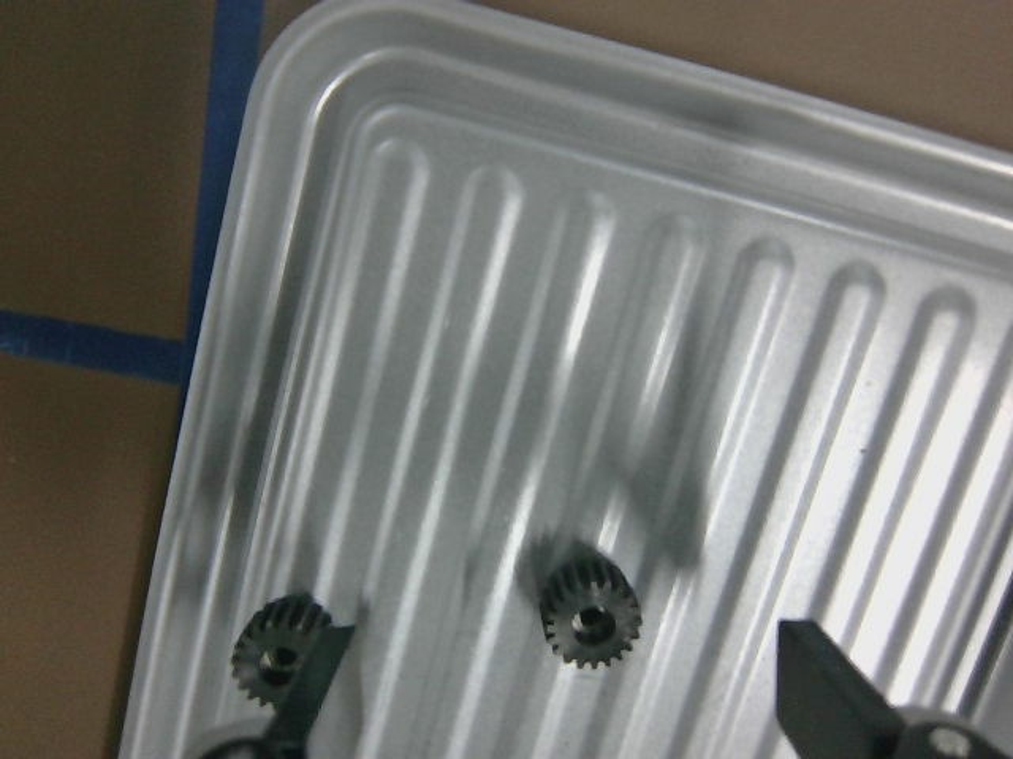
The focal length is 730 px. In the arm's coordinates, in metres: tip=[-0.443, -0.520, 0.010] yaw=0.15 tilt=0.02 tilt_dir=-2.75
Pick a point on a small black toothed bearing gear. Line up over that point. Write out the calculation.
Small black toothed bearing gear: at (592, 620)
Going straight down, the gripper lands at: (565, 649)
Offset right in the image ~ 0.006 m
Offset up in the image ~ 0.006 m
Image right, in the arm's axes = (cos(yaw), sin(yaw)) = (cos(0.15), sin(0.15)) = (0.989, 0.149)
Image up, in the arm's axes = (-sin(yaw), cos(yaw)) = (-0.149, 0.989)
Move = offset right * image right + offset up * image up = 0.006 * (0.989, 0.149) + 0.006 * (-0.149, 0.989) = (0.005, 0.007) m
Target = tip + move = (-0.443, -0.520) + (0.005, 0.007) = (-0.438, -0.513) m
Distance to move = sqrt(0.005**2 + 0.007**2) = 0.009 m
Lined up before the move (within 0.02 m)? 0.009 < 0.02, so yes
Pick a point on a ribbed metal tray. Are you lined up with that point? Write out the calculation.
Ribbed metal tray: at (557, 288)
Going straight down, the gripper lands at: (565, 649)
Offset right in the image ~ 0.000 m
Offset up in the image ~ 0.078 m
Image right, in the arm's axes = (cos(yaw), sin(yaw)) = (cos(0.15), sin(0.15)) = (0.989, 0.149)
Image up, in the arm's axes = (-sin(yaw), cos(yaw)) = (-0.149, 0.989)
Move = offset right * image right + offset up * image up = 0.000 * (0.989, 0.149) + 0.078 * (-0.149, 0.989) = (-0.012, 0.077) m
Target = tip + move = (-0.443, -0.520) + (-0.012, 0.077) = (-0.455, -0.443) m
Distance to move = sqrt((-0.012)**2 + 0.077**2) = 0.078 m
Lined up (within 0.02 m)? 0.078 >= 0.02, so no
